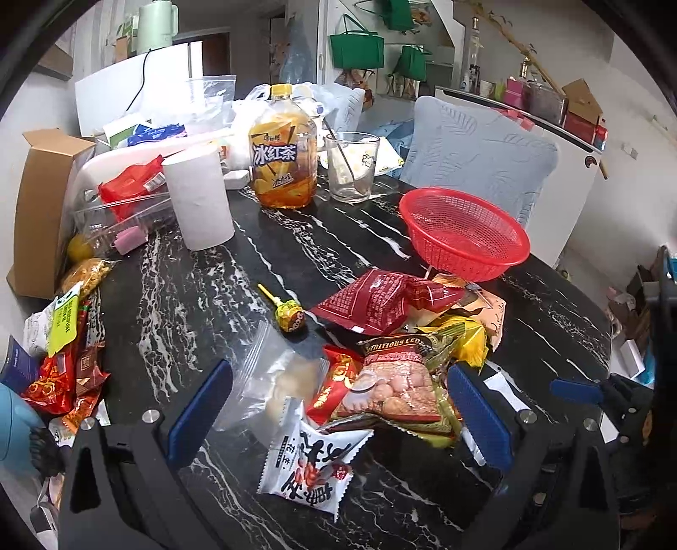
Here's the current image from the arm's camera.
(1) Which of these two is further from the camera: the spot at pixel (356,222), the blue cushioned chair @ (478,148)?
Options: the blue cushioned chair @ (478,148) | the spot at pixel (356,222)
Solution: the blue cushioned chair @ (478,148)
(2) Judging by depth only, is the empty red basket @ (466,233) nearer to the viewer than the black marble table @ (212,275)?
Options: Yes | No
Solution: No
(3) Could you check which is nearer to the camera, the iced tea bottle @ (284,152) or the lollipop @ (288,315)?
Options: the iced tea bottle | the lollipop
Solution: the lollipop
(4) Measure how far the black marble table @ (212,275) and the lollipop @ (288,315) are from each other.
Options: 0.131 m | 0.184 m
Solution: 0.131 m
(5) Tell me which of the red packet @ (381,301) and the paper roll @ (199,199) sits nearer to the lens.
Options: the paper roll | the red packet
Solution: the red packet
